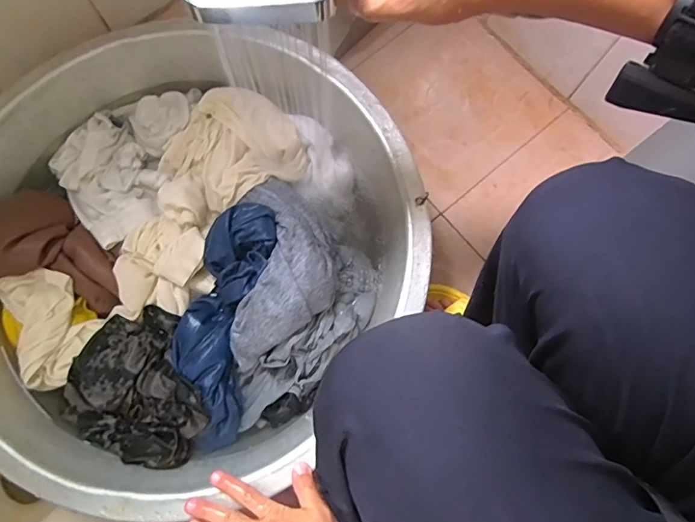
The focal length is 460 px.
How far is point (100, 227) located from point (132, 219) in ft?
0.15

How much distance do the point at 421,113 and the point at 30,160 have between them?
0.62 metres

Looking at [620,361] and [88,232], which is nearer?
[620,361]

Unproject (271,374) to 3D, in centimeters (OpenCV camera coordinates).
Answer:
(-10.0, 14.9, 60.2)

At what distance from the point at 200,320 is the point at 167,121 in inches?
11.64

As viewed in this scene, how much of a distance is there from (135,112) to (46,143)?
5.55 inches

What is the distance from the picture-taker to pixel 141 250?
63.1cm

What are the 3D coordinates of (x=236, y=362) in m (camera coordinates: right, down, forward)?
(-0.145, 0.132, 0.594)

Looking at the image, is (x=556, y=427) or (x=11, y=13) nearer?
(x=556, y=427)

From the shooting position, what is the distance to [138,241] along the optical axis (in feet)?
2.08

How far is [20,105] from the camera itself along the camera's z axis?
632mm

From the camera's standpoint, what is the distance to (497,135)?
0.79 metres

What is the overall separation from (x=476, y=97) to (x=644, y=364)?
0.68 metres

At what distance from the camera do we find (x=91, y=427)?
0.58m

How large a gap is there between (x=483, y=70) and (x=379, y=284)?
47.2 centimetres

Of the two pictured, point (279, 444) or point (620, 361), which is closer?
point (620, 361)

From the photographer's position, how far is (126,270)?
0.62 m

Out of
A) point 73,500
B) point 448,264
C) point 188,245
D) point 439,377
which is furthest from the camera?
point 448,264

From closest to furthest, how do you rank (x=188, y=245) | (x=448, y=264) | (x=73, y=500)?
(x=73, y=500) → (x=188, y=245) → (x=448, y=264)

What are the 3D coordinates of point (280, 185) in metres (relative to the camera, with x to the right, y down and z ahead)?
(-0.097, -0.109, 0.657)

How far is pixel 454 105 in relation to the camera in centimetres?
81.1

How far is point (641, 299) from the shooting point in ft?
0.72

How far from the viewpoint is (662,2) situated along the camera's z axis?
28.3cm
